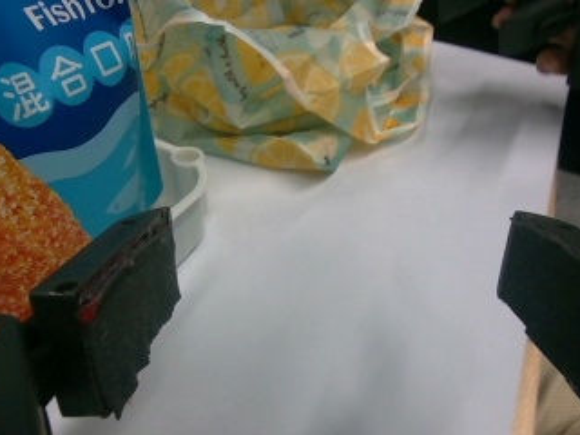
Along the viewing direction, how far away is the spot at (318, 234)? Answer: Around 21.9 cm.
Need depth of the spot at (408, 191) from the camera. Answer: Around 25.3 cm.
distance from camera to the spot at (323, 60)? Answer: Around 23.5 cm.
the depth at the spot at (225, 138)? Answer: Around 26.2 cm.
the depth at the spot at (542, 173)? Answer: Around 27.8 cm.
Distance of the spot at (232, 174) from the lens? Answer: Around 25.4 cm.
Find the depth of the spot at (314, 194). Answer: Around 24.4 cm.
